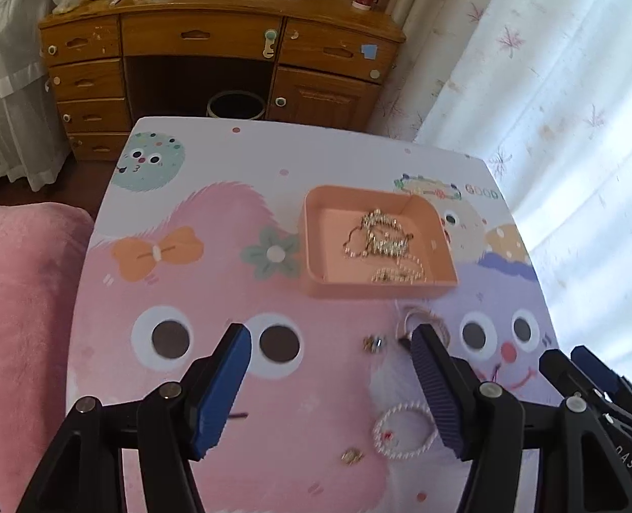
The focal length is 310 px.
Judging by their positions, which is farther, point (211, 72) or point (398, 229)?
point (211, 72)

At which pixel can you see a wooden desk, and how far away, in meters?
[218, 41], 0.775 meters

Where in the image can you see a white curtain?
[620,102]

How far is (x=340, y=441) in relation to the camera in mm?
301

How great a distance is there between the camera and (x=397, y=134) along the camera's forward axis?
896 millimetres

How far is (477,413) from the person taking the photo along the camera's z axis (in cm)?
7.0

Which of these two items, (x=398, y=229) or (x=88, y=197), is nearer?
(x=398, y=229)

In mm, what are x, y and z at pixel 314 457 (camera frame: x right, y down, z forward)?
(-4, 218, 287)

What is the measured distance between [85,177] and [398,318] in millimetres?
1459

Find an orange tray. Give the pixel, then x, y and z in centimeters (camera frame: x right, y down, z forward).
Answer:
(319, 249), at (0.5, -1.0, 41.5)

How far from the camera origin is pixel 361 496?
271 mm

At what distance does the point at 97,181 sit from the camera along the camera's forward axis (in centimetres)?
112.5

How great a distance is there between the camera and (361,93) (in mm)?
978

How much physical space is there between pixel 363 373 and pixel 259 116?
1152mm

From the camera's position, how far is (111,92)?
867 mm

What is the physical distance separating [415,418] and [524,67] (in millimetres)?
678

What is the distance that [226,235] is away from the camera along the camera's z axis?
1.299 ft

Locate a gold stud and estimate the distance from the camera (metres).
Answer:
[351,455], 0.294 metres

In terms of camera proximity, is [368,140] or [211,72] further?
[211,72]

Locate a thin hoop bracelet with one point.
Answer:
[421,320]

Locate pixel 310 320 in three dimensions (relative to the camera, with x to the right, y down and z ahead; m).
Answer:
(-0.007, 0.077, 0.366)

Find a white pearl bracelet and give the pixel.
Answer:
[404, 434]

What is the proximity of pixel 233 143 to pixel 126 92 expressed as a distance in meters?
0.823
